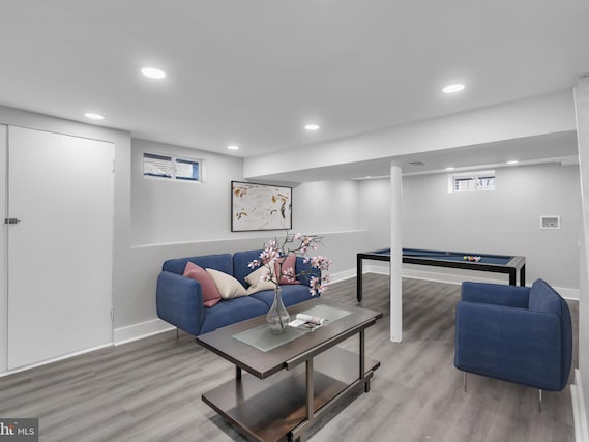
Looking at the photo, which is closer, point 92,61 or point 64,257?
point 92,61

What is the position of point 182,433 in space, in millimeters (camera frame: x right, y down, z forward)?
(-740, 1407, 2062)

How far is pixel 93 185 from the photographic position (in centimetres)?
336

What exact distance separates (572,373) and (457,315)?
57.3 inches

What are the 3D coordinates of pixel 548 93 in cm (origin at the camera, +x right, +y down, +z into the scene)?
(204, -102, 247)

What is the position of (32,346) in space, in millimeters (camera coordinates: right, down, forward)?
(-2500, 1197, 2988)

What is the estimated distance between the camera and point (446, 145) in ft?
9.91

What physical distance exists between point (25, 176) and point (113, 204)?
30.8 inches

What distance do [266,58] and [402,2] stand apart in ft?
2.83

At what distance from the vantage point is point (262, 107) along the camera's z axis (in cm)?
284

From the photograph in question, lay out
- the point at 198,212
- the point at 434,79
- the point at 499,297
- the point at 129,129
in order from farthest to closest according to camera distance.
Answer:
the point at 198,212, the point at 129,129, the point at 499,297, the point at 434,79

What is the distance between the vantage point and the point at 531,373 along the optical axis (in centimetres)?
213

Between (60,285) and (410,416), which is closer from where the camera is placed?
(410,416)

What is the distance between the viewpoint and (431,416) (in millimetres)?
2199

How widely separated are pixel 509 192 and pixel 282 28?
19.0 feet

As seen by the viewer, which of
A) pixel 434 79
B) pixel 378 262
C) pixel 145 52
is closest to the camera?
pixel 145 52

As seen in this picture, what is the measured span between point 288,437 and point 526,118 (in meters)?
3.05

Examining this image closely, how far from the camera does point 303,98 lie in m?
2.64

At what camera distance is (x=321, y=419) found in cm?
219

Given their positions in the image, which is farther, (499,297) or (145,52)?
(499,297)

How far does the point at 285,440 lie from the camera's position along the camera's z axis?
1985mm

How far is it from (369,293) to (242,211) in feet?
8.93

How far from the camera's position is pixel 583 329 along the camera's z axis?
187cm
